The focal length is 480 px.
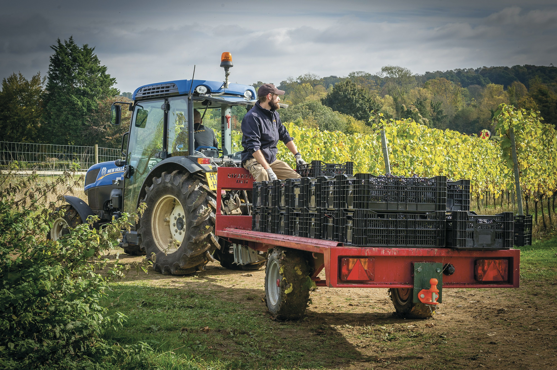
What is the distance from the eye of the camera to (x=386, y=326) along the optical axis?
461 centimetres

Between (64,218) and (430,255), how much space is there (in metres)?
7.00

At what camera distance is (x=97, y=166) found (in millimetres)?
9398

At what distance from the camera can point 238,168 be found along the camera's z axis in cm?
596

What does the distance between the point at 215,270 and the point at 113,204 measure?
2.17 meters

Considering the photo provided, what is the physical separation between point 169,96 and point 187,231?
221cm

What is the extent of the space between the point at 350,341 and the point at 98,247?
87.9 inches

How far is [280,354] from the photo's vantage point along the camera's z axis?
146 inches

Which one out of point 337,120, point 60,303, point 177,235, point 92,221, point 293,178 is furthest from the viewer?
point 337,120

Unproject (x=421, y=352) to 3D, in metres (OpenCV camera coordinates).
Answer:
(1.14, 1.34, 3.82)

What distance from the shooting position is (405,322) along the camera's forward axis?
4.76m

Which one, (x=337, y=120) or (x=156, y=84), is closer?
(x=156, y=84)

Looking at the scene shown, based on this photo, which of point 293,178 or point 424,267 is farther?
point 293,178

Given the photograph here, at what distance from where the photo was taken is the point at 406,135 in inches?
465

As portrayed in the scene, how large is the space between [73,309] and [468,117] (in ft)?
261

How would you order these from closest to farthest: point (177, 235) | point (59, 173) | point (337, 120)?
point (177, 235) → point (59, 173) → point (337, 120)

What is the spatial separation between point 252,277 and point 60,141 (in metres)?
43.9

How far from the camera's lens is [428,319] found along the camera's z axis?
4.89 meters

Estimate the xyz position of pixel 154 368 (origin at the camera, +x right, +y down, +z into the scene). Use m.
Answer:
(-0.80, 1.19, 3.09)

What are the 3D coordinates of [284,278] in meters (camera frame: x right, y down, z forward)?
(0.06, 0.87, 4.41)

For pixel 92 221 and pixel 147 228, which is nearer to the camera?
pixel 92 221

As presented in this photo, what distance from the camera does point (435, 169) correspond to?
41.8 feet

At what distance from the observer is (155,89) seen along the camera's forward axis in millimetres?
7672
